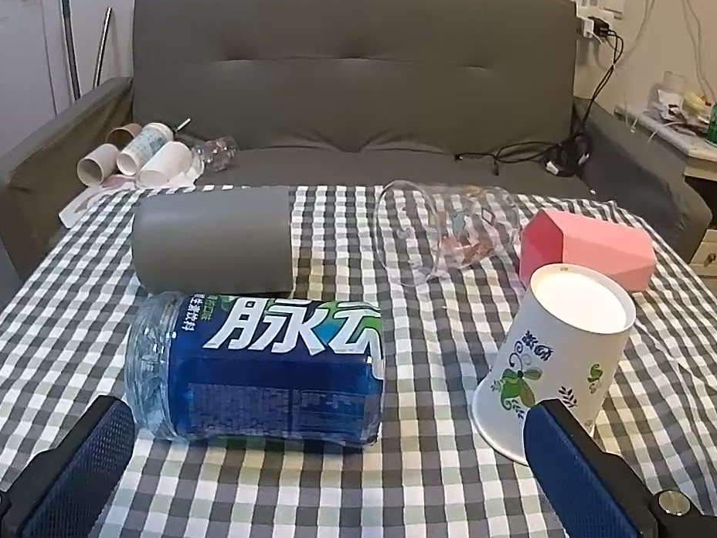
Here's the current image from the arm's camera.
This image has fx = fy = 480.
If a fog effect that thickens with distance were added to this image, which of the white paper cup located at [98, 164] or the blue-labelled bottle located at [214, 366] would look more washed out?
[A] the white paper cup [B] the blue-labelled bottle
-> A
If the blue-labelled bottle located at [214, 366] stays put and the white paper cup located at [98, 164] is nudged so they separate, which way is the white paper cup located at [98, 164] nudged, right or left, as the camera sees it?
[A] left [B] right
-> A
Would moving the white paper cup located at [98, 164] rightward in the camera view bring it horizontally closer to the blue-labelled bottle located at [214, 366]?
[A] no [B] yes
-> B
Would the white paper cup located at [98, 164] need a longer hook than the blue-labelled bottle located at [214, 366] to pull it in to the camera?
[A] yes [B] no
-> A
